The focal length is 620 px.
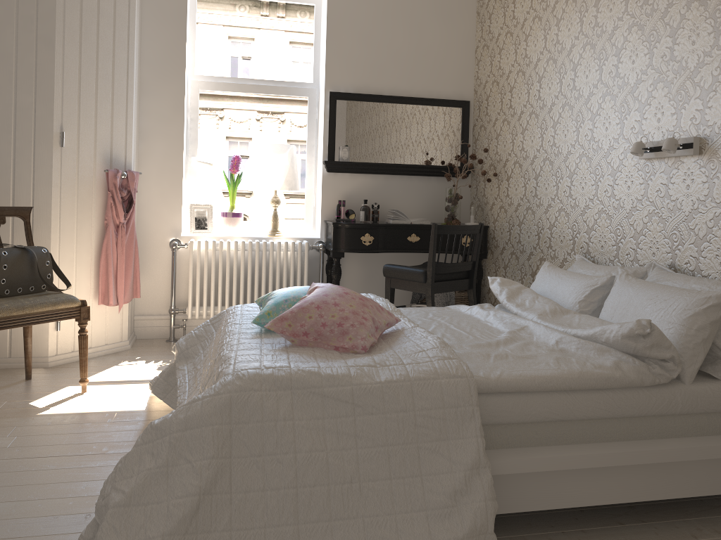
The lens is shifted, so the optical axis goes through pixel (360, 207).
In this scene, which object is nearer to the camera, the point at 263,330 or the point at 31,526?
the point at 31,526

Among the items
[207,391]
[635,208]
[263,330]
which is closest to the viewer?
[207,391]

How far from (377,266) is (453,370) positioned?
9.08ft

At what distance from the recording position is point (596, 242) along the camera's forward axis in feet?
10.1

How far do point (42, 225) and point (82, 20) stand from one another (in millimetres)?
1184

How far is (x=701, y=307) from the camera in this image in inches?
79.2

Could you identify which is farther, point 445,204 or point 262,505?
point 445,204

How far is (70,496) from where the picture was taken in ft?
6.55

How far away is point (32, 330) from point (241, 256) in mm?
1290

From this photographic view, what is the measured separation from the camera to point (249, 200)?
4549 millimetres

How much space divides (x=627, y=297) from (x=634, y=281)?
0.28ft

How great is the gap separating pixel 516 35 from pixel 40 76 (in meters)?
2.84

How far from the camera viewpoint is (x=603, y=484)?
183 cm

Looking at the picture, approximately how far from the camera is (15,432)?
8.21 feet

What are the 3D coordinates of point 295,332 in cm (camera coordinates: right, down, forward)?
(-21, 40, 201)

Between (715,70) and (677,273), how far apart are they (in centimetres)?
79

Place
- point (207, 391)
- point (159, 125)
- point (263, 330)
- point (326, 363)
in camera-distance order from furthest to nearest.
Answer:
point (159, 125) > point (263, 330) > point (326, 363) > point (207, 391)

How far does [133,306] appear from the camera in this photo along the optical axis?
161 inches

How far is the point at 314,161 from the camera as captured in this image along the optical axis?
182 inches

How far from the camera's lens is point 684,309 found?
2.05m

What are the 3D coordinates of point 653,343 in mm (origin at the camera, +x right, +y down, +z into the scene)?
(910, 423, 1928)

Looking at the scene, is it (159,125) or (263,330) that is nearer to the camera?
(263,330)

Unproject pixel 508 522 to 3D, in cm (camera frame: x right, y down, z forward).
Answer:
(46, 97, 192)
